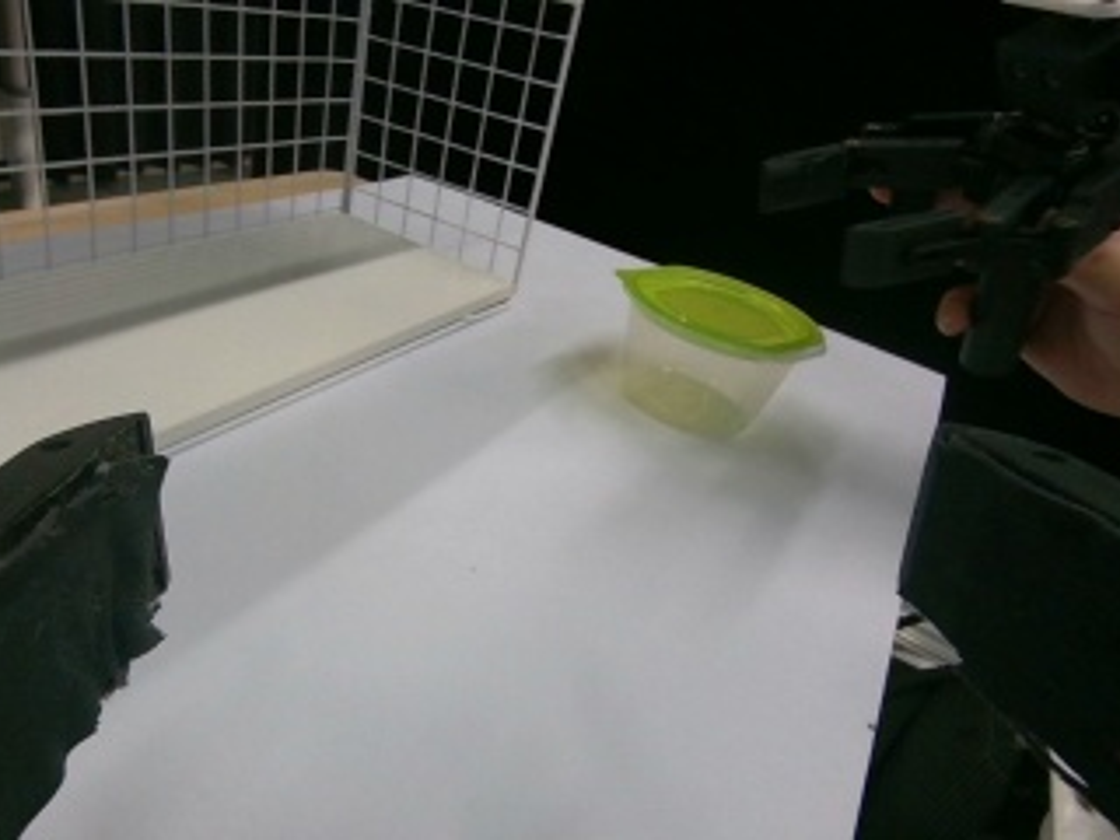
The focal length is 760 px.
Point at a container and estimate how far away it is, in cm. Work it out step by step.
Position in the image: (715, 348)
Opposite edges: (624, 351), (824, 351)
Size in pixels = 824 − 624 = 200 px
True size ≈ 10.2 cm
Depth = focal length × true size / size in pixels = 760 × 10.2 / 200 = 38.8 cm
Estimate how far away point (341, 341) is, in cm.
39.4
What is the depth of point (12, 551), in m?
0.066
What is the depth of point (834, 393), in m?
0.496
